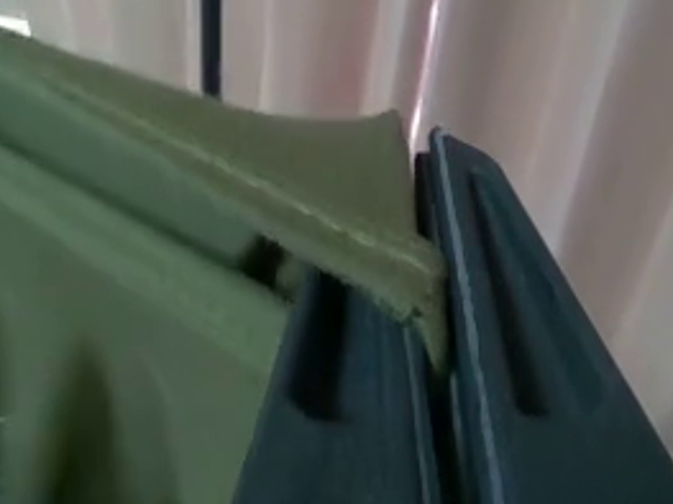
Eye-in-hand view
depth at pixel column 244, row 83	40 in.
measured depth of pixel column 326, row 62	34 in.
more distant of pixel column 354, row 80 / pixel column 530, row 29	Pixel column 354, row 80.
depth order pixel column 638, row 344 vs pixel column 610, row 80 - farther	Pixel column 638, row 344.
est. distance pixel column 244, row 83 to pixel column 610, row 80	19 in.
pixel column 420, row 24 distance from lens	31 in.
